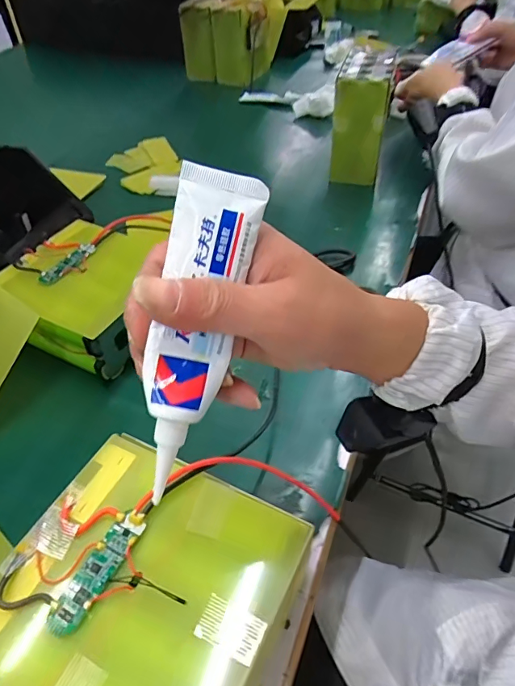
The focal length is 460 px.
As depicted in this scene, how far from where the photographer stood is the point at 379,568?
418 mm

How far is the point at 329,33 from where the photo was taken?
44.11 inches

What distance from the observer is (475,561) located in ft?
3.282

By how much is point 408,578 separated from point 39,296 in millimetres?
413

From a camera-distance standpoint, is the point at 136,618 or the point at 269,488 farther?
the point at 269,488

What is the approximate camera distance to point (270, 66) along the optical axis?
100.9 cm

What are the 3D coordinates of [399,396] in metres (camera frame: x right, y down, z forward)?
(0.084, 0.032, 0.272)

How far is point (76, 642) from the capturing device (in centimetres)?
22.4

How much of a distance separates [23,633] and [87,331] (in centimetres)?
22.2

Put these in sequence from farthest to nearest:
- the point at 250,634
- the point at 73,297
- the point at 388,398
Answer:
the point at 73,297, the point at 388,398, the point at 250,634

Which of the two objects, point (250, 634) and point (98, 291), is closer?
point (250, 634)

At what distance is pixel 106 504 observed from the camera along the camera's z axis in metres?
0.273

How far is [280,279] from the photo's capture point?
0.200 m

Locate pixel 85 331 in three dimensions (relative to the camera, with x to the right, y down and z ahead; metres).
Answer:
(-0.144, -0.010, 0.386)

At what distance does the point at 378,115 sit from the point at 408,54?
55.8 cm

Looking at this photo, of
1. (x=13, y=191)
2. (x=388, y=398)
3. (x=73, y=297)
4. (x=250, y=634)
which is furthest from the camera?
(x=13, y=191)

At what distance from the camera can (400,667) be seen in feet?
1.199

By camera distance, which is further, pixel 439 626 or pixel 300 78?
pixel 300 78

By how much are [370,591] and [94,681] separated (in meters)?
0.268

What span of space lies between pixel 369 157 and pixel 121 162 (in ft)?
1.316

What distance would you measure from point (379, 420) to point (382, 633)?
213 millimetres

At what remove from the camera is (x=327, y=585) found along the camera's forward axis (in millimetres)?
424

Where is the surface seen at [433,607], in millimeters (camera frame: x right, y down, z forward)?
(149, 223, 387)
